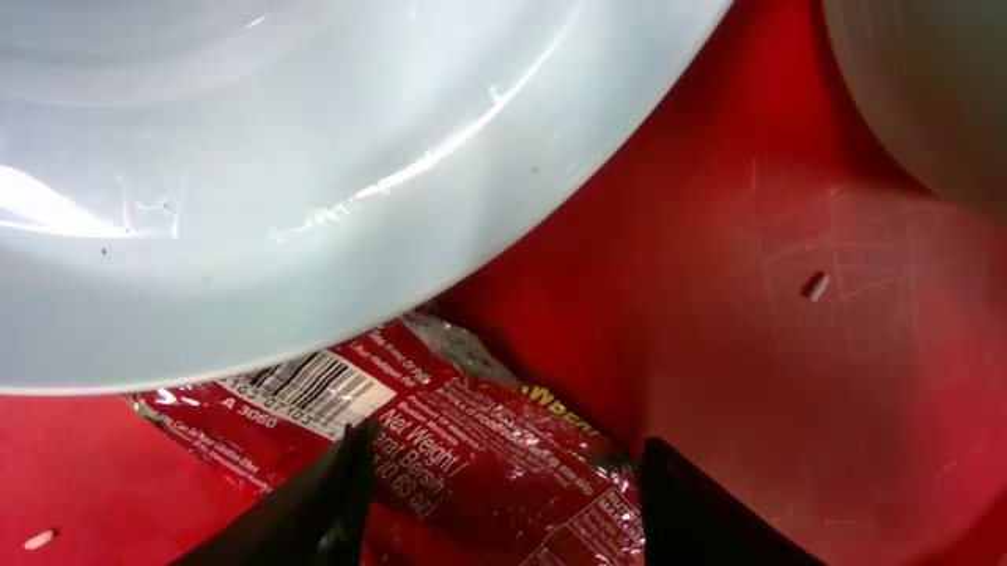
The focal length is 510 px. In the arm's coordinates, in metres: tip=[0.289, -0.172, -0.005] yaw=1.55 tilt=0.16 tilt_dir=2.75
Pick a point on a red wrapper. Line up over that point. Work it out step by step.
Red wrapper: at (471, 448)
Where the gripper would land: (498, 465)
Error right in the image ~ -0.005 m
Error up in the image ~ 0.005 m
Image right, in the arm's axes = (cos(yaw), sin(yaw)) = (cos(1.55), sin(1.55)) = (0.021, 1.000)
Image up, in the arm's axes = (-sin(yaw), cos(yaw)) = (-1.000, 0.021)
Move = error right * image right + error up * image up = -0.005 * (0.021, 1.000) + 0.005 * (-1.000, 0.021) = (-0.005, -0.005) m
New position = tip + move = (0.289, -0.172) + (-0.005, -0.005) = (0.284, -0.177) m
Length of the move = sqrt((-0.005)**2 + (-0.005)**2) = 0.007 m
Already lined up (within 0.02 m)? 0.007 < 0.02, so yes
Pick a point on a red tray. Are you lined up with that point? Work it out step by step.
Red tray: at (789, 283)
Where the gripper would land: (498, 465)
Error right in the image ~ 0.052 m
Error up in the image ~ 0.034 m
Image right, in the arm's axes = (cos(yaw), sin(yaw)) = (cos(1.55), sin(1.55)) = (0.021, 1.000)
Image up, in the arm's axes = (-sin(yaw), cos(yaw)) = (-1.000, 0.021)
Move = error right * image right + error up * image up = 0.052 * (0.021, 1.000) + 0.034 * (-1.000, 0.021) = (-0.033, 0.053) m
New position = tip + move = (0.289, -0.172) + (-0.033, 0.053) = (0.256, -0.119) m
Length of the move = sqrt((-0.033)**2 + 0.053**2) = 0.062 m
Lined up (within 0.02 m)? 0.062 >= 0.02, so no
